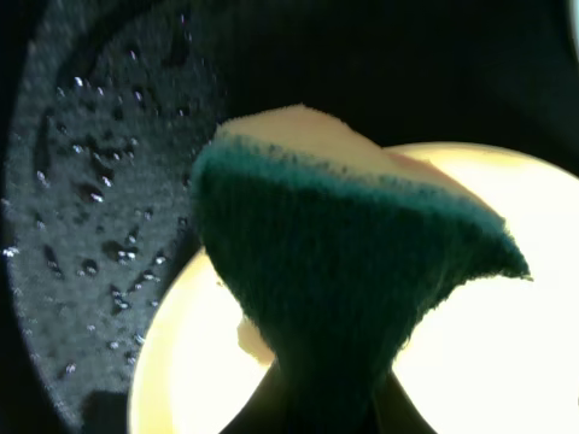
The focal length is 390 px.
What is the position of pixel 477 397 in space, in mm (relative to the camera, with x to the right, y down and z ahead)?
(64, 61, 127)

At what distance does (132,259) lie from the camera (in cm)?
13.0

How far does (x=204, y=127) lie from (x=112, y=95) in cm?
2.6

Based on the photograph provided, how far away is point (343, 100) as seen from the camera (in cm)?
12.0

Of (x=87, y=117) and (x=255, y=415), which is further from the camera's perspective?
(x=87, y=117)

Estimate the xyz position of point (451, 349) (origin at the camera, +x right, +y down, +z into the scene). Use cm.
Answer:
(5.2, 4.2, 12.0)

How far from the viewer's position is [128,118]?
118 millimetres

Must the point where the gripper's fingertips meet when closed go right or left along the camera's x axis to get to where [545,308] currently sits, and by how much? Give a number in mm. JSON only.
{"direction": "right", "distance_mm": 74}

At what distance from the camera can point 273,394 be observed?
2.74 inches

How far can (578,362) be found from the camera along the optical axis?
13.0 cm

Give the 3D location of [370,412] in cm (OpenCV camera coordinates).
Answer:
(1.4, 3.4, 6.7)

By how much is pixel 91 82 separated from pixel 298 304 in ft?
0.308

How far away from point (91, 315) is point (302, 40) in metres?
0.111

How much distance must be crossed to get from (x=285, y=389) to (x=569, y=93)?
0.423 feet

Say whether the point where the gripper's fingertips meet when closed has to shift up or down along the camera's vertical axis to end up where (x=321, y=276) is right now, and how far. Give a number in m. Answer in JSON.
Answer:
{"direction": "up", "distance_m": 0.025}

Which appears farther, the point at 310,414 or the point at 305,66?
the point at 305,66

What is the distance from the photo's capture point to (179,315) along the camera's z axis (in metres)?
0.128

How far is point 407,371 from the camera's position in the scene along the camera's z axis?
12.6 cm

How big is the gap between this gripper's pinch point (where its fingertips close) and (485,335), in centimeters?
5.9

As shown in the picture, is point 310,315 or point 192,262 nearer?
point 310,315

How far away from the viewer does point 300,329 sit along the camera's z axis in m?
0.063

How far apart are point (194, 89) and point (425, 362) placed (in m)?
0.110

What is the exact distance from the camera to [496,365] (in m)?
0.123

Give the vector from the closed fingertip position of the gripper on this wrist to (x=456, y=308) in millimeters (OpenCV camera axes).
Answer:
(42, -6, 20)

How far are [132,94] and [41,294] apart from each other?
0.071 metres
